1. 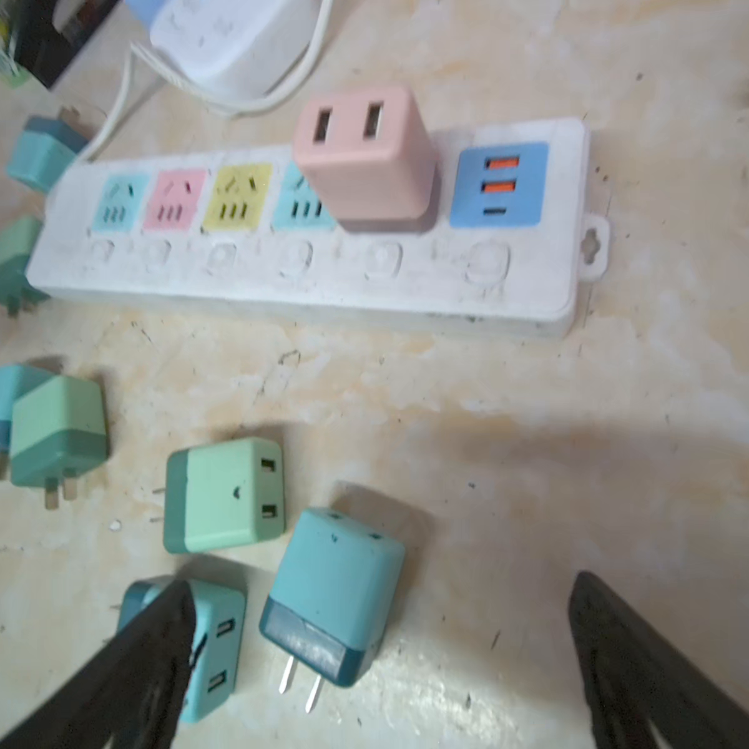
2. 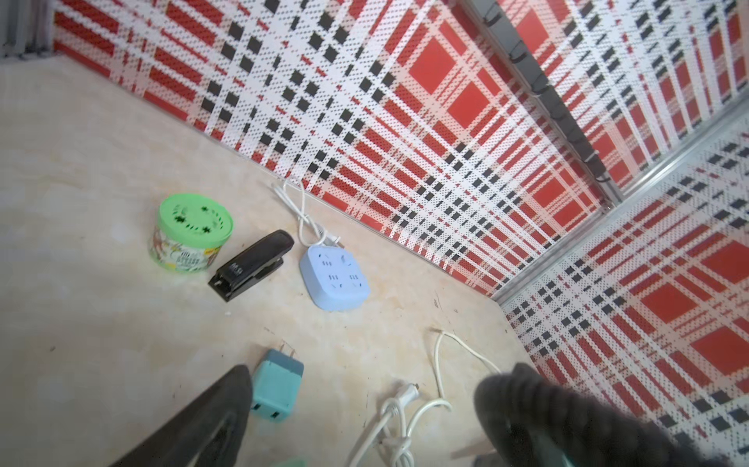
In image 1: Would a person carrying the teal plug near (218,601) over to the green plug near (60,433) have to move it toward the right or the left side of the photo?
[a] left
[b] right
a
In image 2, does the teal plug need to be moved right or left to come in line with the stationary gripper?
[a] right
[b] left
a
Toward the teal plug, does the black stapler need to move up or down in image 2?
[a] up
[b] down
b
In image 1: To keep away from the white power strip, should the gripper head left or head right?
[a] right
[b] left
a
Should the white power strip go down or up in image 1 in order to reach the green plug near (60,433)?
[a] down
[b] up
a
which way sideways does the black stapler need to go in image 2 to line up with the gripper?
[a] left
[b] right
b
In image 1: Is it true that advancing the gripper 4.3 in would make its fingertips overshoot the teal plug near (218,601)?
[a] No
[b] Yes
b
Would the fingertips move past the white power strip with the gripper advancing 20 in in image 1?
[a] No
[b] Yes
b
